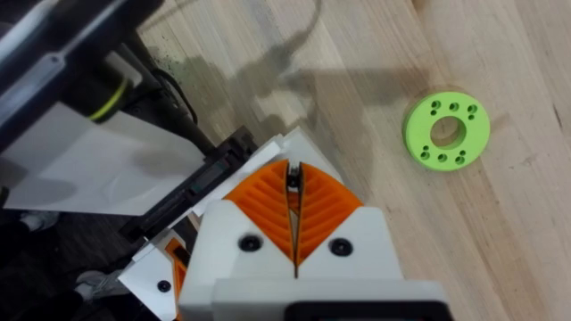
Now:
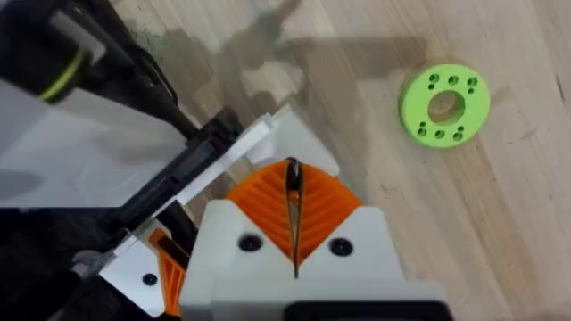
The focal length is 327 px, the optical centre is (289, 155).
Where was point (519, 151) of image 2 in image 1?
[520, 175]
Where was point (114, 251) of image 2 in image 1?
[133, 258]
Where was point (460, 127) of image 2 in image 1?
[462, 152]
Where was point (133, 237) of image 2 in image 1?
[151, 245]
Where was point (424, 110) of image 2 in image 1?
[426, 134]
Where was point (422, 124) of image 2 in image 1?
[425, 148]
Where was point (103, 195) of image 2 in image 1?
[131, 205]
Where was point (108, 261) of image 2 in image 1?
[127, 266]
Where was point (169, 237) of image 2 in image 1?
[184, 247]
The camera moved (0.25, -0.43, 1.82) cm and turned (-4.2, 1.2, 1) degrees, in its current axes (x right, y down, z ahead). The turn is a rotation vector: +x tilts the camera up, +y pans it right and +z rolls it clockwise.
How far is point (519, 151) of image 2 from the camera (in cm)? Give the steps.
Match in image 1: (520, 175)
Lens distortion: small
Without the rotation = (520, 175) rotated by (4.2, -1.2, -1) degrees = (510, 147)
Shift in x = 510 - 519 = -9 px, too small to triangulate
Estimated depth ~ 37.0 cm
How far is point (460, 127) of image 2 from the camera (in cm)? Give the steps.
Match in image 1: (462, 152)
Lens distortion: small
Without the rotation = (462, 152) rotated by (4.2, -1.2, -1) degrees = (454, 125)
Shift in x = 454 - 460 = -6 px, too small to triangulate
Estimated depth ~ 35.1 cm
